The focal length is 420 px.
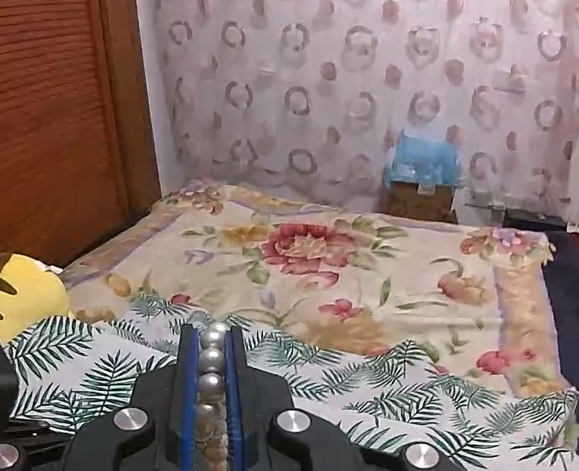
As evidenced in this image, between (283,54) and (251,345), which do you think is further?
(283,54)

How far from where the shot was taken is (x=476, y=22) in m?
1.604

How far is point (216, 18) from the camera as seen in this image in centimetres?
193.1

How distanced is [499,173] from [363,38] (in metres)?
0.919

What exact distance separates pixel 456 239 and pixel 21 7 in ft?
4.727

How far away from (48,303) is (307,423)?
785mm

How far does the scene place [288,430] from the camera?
0.252 feet

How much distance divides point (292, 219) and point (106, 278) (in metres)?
0.649

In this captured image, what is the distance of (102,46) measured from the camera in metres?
1.143

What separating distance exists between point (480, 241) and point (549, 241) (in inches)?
10.79

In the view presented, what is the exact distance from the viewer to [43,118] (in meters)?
0.977

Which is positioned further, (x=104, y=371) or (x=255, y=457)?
(x=104, y=371)

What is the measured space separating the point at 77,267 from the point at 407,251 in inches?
36.92

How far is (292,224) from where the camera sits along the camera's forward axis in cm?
135.2

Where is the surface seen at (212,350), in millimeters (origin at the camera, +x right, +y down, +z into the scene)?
(-20, 31, 106)

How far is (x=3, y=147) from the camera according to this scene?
86.1cm

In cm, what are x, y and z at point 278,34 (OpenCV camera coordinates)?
(-2.4, -99.9, 190.3)

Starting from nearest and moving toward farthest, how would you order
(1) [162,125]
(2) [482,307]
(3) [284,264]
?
(2) [482,307]
(3) [284,264]
(1) [162,125]

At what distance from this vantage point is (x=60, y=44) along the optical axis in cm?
98.5

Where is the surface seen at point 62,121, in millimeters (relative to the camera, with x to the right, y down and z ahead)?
(-655, -343, 1055)

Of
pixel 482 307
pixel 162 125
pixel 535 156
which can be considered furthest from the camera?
pixel 162 125

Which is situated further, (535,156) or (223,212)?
(535,156)

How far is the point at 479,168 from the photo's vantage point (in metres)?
1.888
